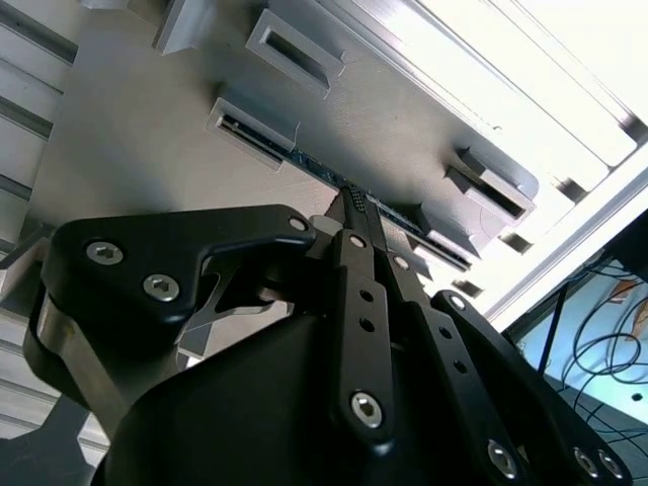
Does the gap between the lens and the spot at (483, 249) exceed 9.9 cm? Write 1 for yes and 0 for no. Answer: 1
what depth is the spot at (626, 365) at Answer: 133.4 cm
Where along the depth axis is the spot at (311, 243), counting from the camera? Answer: 11.7 cm
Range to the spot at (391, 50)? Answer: 17.4 cm
